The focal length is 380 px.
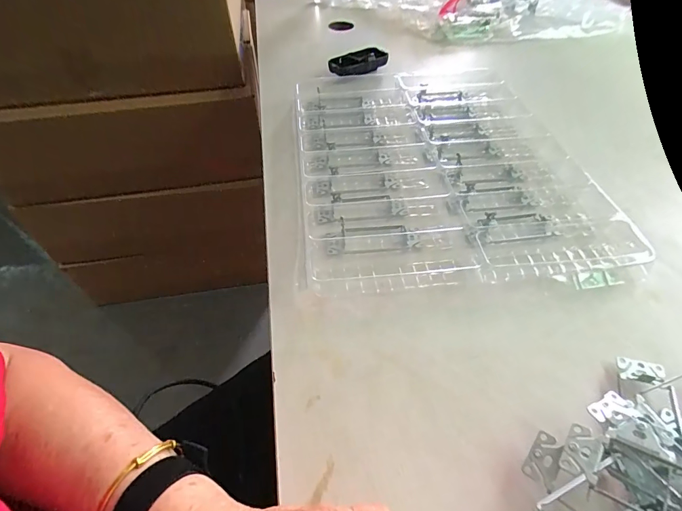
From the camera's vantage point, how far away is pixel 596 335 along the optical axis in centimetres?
34.7

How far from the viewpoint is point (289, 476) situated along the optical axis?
0.885 ft

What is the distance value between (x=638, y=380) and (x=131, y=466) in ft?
1.231

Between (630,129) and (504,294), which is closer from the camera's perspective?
(504,294)

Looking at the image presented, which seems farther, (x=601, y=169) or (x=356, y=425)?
(x=601, y=169)

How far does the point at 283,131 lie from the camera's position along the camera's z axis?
1.841 feet

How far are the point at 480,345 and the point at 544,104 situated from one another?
71.1cm

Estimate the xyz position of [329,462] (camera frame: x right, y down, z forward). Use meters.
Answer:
(-0.008, 0.151, 0.276)

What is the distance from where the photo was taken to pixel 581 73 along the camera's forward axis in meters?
0.804

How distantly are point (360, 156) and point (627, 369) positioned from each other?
361mm

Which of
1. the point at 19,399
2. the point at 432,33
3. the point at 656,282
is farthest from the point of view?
the point at 432,33

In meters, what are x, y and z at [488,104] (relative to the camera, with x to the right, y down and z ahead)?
(0.225, -0.230, 0.577)

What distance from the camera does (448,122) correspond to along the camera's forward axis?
0.541m

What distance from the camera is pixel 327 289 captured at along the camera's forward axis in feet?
1.205

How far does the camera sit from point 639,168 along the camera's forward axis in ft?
1.688

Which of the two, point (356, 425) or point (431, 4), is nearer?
point (356, 425)

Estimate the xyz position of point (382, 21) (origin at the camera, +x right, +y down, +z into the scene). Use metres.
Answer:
(0.095, -0.543, 0.879)

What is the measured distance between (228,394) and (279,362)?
16.9cm

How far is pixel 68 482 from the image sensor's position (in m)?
0.245

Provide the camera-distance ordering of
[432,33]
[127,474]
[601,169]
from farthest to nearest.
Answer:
[432,33] → [601,169] → [127,474]

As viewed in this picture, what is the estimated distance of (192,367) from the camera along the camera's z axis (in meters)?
1.052

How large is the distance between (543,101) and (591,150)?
0.341 meters
